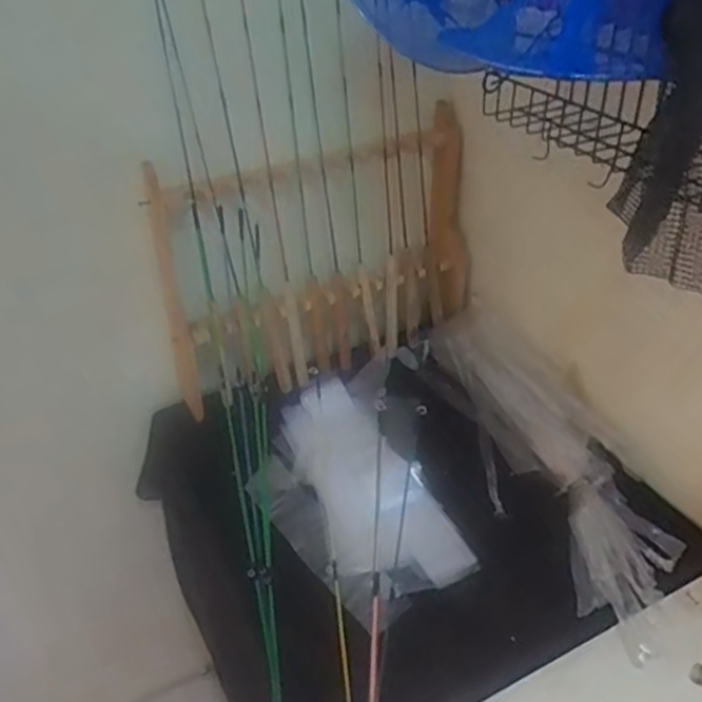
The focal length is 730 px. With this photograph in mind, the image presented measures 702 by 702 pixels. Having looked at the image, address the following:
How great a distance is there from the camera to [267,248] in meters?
1.12

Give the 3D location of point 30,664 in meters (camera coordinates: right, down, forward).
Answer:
(-0.558, 0.546, 1.276)

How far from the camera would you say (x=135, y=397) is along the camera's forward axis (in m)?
1.16

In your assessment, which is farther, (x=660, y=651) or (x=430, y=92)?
(x=430, y=92)

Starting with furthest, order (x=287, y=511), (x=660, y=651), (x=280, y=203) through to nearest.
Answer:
(x=280, y=203) → (x=287, y=511) → (x=660, y=651)

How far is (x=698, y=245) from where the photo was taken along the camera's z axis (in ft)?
1.56

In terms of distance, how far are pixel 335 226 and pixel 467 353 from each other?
0.938 ft

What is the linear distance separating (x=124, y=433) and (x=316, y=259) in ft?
1.39

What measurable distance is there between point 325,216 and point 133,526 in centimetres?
63.0

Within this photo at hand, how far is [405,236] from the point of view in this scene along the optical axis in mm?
1200

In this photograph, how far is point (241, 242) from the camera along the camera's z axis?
107.8 cm

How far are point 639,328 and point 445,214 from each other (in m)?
0.40

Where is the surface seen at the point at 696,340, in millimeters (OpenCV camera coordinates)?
(407, -12, 865)

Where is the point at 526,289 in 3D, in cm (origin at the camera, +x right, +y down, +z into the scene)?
(25.5, -9.0, 106.7)

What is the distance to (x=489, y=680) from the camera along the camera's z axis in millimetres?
762

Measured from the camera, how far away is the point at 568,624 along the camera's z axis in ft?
2.59

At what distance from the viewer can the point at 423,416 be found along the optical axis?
108.7cm

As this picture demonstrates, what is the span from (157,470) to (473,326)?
57.7cm

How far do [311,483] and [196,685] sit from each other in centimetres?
70.4

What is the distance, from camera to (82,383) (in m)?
1.13

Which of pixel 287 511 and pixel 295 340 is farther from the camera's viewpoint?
pixel 295 340

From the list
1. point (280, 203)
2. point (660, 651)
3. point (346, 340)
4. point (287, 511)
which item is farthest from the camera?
point (346, 340)
